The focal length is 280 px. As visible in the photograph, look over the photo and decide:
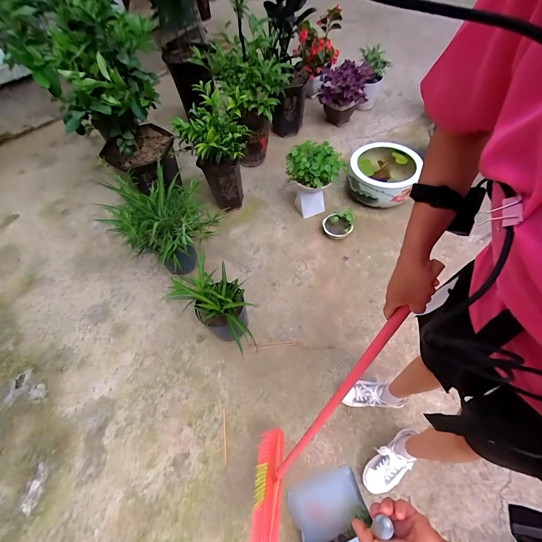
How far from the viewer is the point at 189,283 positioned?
1204mm

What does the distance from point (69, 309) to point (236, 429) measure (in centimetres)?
106.6

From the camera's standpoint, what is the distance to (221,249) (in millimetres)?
1538

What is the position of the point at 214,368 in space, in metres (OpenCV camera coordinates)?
(-0.249, 0.428, 1.226)

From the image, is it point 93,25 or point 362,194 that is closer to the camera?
point 93,25

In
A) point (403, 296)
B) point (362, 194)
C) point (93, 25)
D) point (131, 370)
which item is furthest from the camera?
point (362, 194)

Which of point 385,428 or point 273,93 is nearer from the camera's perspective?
point 385,428

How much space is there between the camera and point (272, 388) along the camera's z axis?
1167mm

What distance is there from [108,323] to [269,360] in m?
0.815

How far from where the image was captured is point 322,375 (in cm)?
117.7

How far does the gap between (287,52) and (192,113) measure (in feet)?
3.406

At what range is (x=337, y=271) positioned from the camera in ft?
4.807

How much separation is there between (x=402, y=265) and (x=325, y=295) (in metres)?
0.970

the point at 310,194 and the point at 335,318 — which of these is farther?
the point at 310,194

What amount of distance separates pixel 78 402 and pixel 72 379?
0.115m

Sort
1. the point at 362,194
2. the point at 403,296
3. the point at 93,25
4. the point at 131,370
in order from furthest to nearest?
the point at 362,194 → the point at 131,370 → the point at 93,25 → the point at 403,296

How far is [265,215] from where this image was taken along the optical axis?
1.759m

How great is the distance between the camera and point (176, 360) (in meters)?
1.255

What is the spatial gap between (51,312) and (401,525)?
66.39 inches

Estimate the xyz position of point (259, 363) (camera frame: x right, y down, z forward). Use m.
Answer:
(-0.051, 0.401, 1.215)

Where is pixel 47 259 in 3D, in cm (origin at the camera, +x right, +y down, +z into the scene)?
(-142.6, -7.4, 177.8)

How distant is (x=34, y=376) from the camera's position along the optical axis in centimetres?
122.0

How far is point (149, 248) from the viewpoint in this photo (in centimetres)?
131.6
